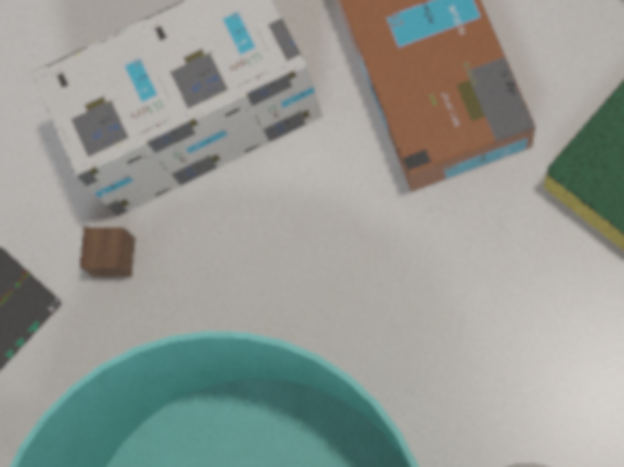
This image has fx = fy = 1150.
Question: Is distance camera to the point at (507, 168) smaller than 0.5 m? Return a boolean.
Answer: false

Question: Find the distance between the point at (121, 270) and the camera.
Answer: ~0.646 m

Question: How far does the camera sit from the point at (395, 73)?
Answer: ~0.636 m

Question: From the camera's point of view, is the point at (592, 305) or the point at (134, 363) farther away?
Answer: the point at (592, 305)

Question: Based on this photo, what's the distance between the point at (121, 270) and the point at (123, 453)?
Answer: ~0.100 m

Question: From this vantage point, how far off is the point at (406, 101)?
Answer: ~0.631 m

Question: Find the distance between the point at (123, 453) and the camera.
Answer: ~0.631 m

